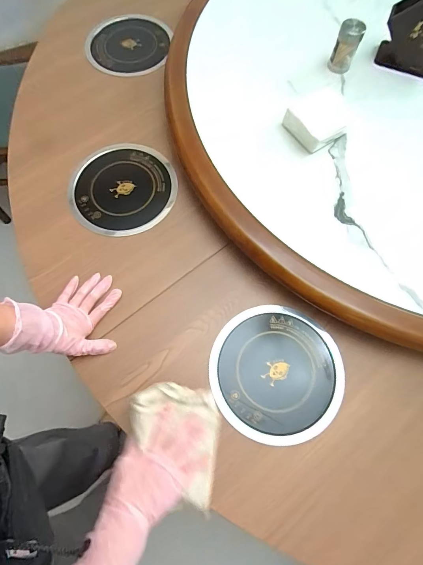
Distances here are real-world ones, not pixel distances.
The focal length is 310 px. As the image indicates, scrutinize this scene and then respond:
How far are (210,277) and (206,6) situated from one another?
0.61m

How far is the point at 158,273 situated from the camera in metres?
0.58

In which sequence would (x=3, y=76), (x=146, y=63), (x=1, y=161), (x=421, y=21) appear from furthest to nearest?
1. (x=3, y=76)
2. (x=1, y=161)
3. (x=146, y=63)
4. (x=421, y=21)

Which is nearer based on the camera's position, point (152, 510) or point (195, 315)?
point (152, 510)

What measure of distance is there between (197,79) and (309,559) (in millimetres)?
883

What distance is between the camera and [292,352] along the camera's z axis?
52.8cm

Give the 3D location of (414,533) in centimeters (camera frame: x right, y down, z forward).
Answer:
(29.4, 36.4, 45.0)

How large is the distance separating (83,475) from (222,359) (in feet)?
2.25

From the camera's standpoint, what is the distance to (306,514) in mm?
451

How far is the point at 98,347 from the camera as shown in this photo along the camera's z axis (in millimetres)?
514

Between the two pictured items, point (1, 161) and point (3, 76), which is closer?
point (1, 161)

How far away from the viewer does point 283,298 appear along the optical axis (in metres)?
0.56

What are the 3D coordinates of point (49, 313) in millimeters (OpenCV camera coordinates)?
(-247, 48, 473)

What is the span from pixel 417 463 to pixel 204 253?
48.3 cm

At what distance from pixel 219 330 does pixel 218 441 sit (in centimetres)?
17.5

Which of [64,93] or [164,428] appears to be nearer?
[164,428]

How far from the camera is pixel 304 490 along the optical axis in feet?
1.52

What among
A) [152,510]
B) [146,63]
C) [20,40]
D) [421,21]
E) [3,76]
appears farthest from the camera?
[20,40]

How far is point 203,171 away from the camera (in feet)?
1.84

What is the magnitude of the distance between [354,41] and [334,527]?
0.81 meters

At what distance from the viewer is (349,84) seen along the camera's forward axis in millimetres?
610

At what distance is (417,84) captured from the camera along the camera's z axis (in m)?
0.59

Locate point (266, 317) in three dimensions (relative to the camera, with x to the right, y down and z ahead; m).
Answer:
(0.097, 0.062, 0.548)
